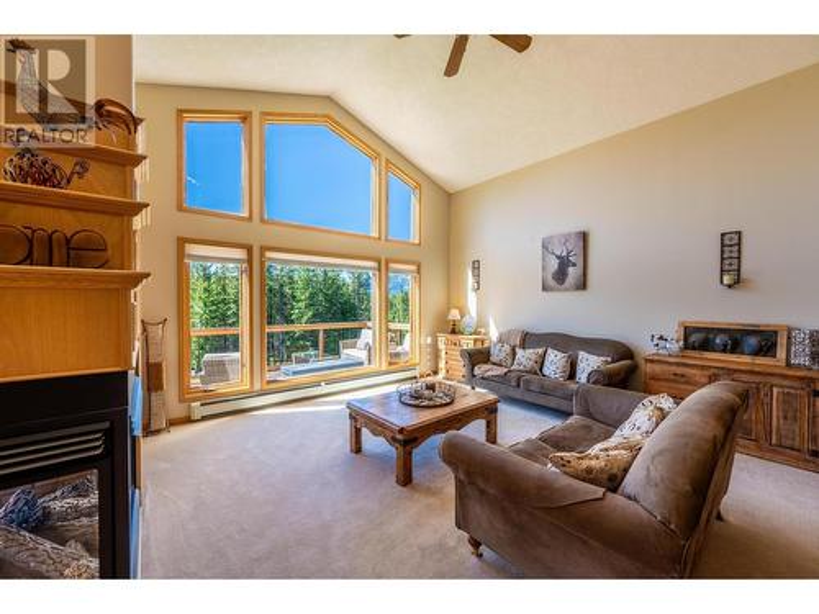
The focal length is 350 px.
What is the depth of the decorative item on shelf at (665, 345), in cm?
378.3
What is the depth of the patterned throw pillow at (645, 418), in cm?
193.1
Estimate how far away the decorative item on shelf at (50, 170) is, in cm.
123.7
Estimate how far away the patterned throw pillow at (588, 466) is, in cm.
147.9
